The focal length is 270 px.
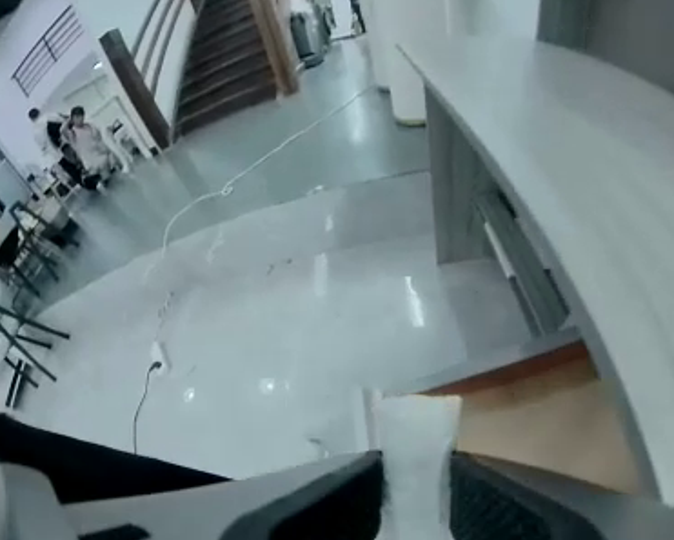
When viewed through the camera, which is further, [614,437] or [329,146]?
[329,146]

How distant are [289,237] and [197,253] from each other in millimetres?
448

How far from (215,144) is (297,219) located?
4.538 feet

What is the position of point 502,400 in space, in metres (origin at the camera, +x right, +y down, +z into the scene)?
(0.137, 0.110, 0.185)

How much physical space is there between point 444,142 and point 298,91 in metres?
2.282

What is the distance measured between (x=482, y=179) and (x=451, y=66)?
49.9cm

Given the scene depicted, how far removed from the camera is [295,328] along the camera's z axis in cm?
105.3

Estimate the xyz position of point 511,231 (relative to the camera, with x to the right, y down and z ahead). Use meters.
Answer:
(0.465, -0.121, 0.652)

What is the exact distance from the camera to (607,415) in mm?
118

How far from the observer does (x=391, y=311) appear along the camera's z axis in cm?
96.7

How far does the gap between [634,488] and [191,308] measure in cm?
155.4

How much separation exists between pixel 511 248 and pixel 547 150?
1.863ft

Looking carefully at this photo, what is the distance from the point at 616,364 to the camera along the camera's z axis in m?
0.058

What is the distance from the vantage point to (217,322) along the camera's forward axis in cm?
121.0

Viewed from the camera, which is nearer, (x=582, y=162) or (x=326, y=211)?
(x=582, y=162)

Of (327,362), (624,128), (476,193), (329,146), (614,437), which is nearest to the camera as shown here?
(614,437)

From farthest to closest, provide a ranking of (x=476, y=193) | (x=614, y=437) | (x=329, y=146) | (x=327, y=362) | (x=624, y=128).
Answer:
(x=329, y=146)
(x=327, y=362)
(x=476, y=193)
(x=624, y=128)
(x=614, y=437)

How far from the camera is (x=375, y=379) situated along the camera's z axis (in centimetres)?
82.1

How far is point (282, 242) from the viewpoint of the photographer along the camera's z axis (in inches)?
48.97

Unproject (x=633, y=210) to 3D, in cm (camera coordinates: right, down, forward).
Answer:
(15.3, -4.2, 9.4)

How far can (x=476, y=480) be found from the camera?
68mm

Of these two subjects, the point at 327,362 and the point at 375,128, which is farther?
the point at 375,128

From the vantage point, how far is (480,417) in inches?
7.60
